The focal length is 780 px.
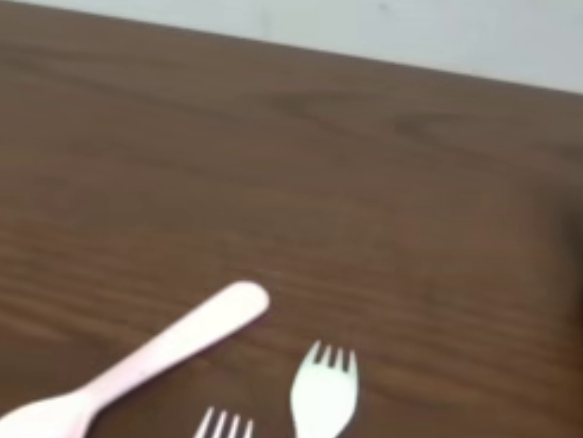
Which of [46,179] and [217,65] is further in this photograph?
[217,65]

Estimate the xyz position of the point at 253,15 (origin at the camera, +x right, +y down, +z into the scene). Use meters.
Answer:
(-0.031, -0.161, 0.601)

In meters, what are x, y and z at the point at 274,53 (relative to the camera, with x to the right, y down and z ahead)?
(-0.014, -0.129, 0.596)

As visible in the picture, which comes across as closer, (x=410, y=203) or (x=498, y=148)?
(x=410, y=203)

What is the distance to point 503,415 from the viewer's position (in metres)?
0.334

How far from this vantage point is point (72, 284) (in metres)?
0.356

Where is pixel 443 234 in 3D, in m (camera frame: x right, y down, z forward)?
(0.083, 0.008, 0.432)

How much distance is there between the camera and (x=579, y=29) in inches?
23.08

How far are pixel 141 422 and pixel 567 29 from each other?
44.9 cm

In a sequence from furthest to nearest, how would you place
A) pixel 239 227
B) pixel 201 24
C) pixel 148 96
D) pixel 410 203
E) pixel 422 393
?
pixel 201 24 → pixel 148 96 → pixel 410 203 → pixel 239 227 → pixel 422 393

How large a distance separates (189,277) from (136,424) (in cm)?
9.0

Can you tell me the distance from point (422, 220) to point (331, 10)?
0.742 ft

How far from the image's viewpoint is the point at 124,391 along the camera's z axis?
308 millimetres

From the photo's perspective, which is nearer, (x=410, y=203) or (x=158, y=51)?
(x=410, y=203)

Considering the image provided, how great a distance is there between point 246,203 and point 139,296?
0.318 feet

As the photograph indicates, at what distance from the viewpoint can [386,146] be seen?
1.649 ft

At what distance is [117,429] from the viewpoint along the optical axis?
11.68 inches

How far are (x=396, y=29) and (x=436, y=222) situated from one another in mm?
215

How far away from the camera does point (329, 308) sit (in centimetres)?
37.1

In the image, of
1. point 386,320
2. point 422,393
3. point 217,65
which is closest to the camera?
point 422,393

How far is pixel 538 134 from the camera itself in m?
0.549

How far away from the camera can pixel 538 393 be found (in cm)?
34.6

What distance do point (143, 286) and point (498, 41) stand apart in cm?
36.9
